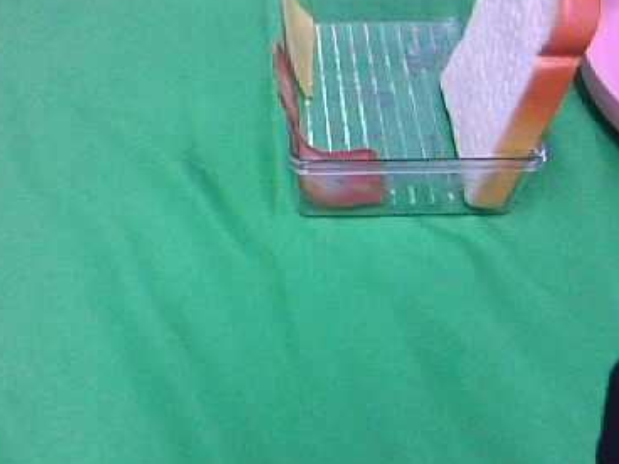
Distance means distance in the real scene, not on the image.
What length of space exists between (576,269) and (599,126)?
114mm

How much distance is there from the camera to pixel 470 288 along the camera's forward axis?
43.5cm

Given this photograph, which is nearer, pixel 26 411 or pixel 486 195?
pixel 26 411

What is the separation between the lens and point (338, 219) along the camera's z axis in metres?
0.458

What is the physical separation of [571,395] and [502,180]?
0.378ft

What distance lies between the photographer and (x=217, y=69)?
1.735 ft

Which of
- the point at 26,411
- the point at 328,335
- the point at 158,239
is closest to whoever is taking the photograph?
the point at 26,411

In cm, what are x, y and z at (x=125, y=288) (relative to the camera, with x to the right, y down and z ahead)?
(-9.4, 2.9, 42.2)

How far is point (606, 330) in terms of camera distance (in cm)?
42.4

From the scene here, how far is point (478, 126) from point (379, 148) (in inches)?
2.49

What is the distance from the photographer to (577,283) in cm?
44.2

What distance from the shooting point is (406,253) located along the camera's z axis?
0.447 m

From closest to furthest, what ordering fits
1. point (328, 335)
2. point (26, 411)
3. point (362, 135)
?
point (26, 411) → point (328, 335) → point (362, 135)

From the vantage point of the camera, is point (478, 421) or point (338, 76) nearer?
point (478, 421)

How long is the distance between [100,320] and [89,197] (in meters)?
0.082

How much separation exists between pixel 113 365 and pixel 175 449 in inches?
2.08

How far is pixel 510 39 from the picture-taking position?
42.6 cm

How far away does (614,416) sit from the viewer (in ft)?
0.394

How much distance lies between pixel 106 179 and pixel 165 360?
123 millimetres

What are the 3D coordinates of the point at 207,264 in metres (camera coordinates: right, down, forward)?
(-0.053, 0.017, 0.433)

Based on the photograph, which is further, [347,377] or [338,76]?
[338,76]

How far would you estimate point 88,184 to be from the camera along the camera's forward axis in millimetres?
463

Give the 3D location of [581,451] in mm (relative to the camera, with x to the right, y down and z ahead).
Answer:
(121, 98, 384)
